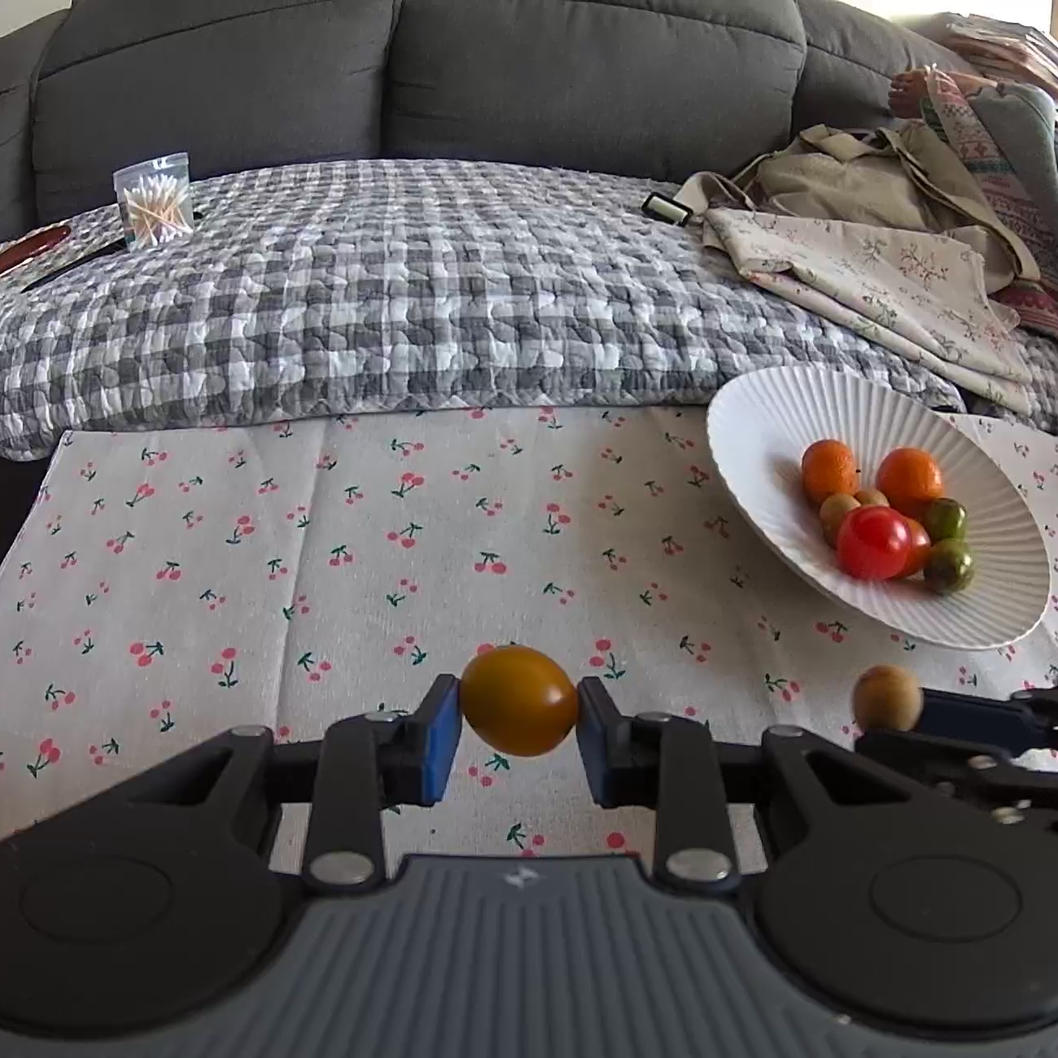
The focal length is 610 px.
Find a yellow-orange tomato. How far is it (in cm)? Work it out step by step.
Pixel: (516, 696)
Opposite edges: (475, 657), (560, 742)
Apparent size = √((560 − 475)² + (742 − 657)²) = 120 px
Actual size ≈ 2.9 cm
Depth = focal length × actual size ÷ apparent size = 610 × 2.9 ÷ 120 = 14.7 cm
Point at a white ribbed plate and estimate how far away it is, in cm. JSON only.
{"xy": [764, 417], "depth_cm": 32.2}
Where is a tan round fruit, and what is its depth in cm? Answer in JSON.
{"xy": [886, 692], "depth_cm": 17.2}
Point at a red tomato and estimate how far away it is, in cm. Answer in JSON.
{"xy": [873, 548], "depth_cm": 23.9}
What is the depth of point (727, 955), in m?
0.046
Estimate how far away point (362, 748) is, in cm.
9.1
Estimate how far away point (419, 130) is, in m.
0.662
